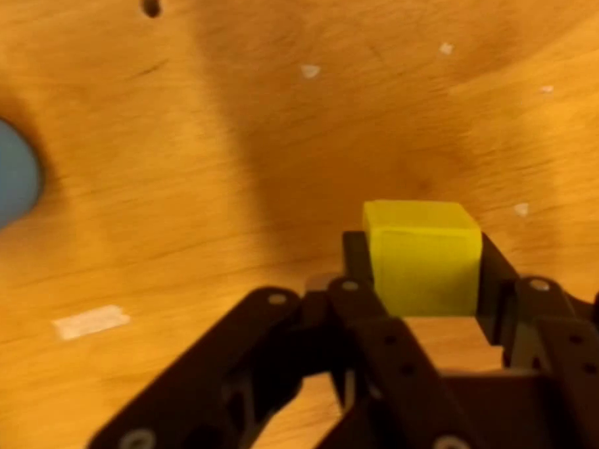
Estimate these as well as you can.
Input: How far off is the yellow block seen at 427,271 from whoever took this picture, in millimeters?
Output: Maybe 147 mm.
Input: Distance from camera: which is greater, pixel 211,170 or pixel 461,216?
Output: That would be pixel 211,170.
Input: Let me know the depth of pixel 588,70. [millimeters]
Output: Approximately 210 mm.
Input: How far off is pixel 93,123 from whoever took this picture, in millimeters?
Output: Roughly 242 mm.
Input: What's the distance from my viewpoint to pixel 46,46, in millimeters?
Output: Close to 233 mm.
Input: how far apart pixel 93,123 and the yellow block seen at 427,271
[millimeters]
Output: 180 mm or so.
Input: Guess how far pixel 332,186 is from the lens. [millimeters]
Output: That's 239 mm.
